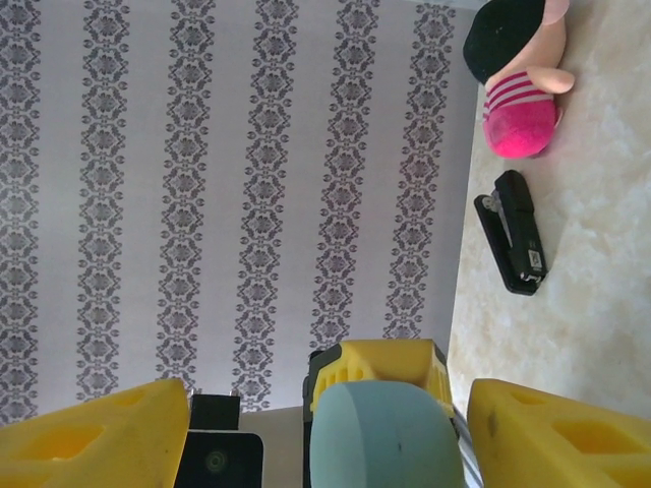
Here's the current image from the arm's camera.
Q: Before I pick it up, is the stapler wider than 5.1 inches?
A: No.
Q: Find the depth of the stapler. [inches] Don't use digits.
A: Nineteen inches.
